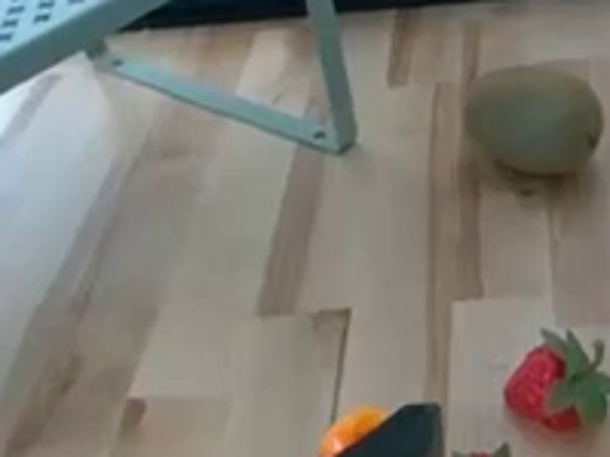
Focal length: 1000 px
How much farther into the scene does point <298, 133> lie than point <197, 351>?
111 mm.

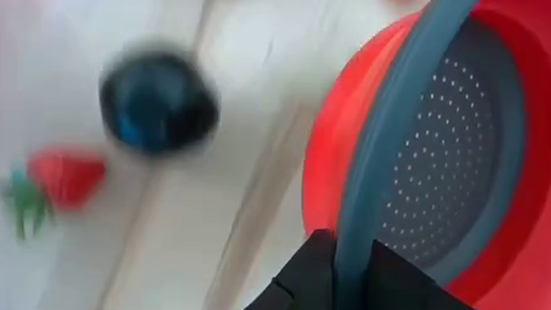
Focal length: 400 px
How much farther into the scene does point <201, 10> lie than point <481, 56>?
92 mm.

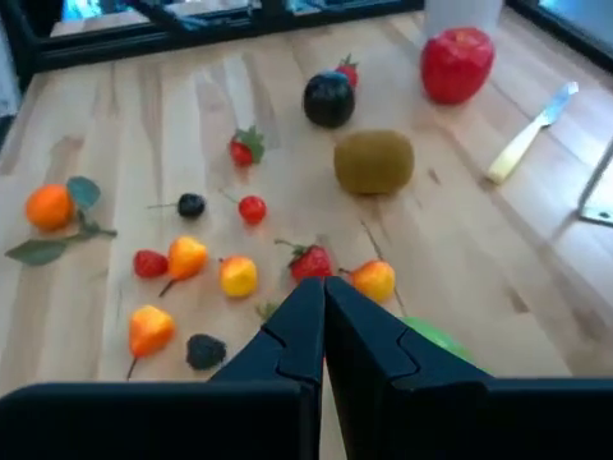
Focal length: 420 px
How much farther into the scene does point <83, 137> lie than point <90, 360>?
182 mm.

